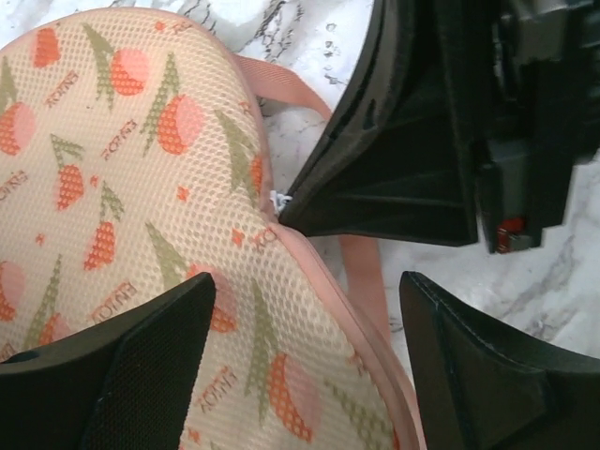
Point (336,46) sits 0.25 m from the camera.
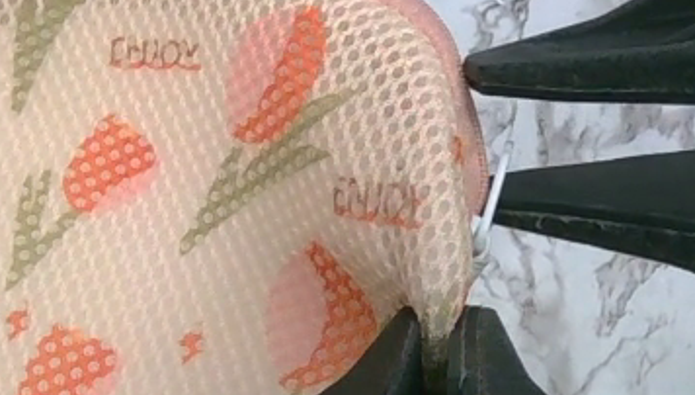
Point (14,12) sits 0.19 m from the camera.
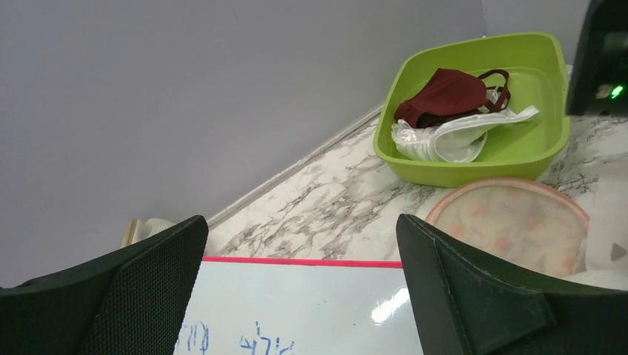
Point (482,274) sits 0.08 m from the camera.
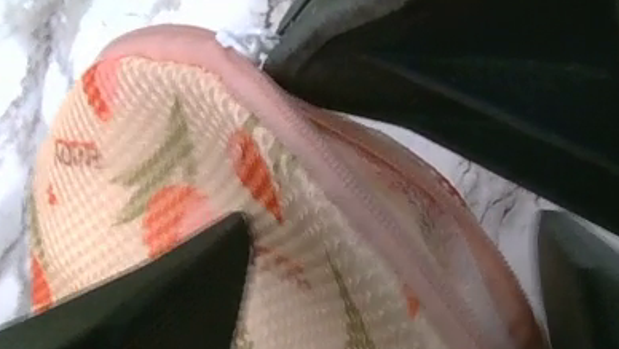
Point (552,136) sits 0.09 m from the camera.
